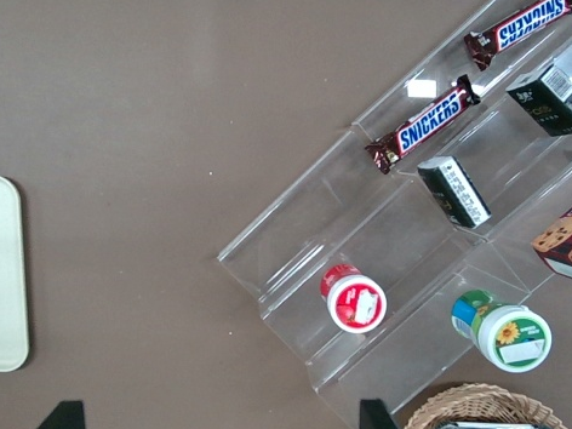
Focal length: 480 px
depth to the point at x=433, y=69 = 0.592 meters
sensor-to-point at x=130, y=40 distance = 0.579 meters
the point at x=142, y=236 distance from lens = 0.604 meters
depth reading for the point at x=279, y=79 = 0.591 meters
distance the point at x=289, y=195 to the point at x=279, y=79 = 0.141 meters
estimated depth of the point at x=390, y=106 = 0.593 meters
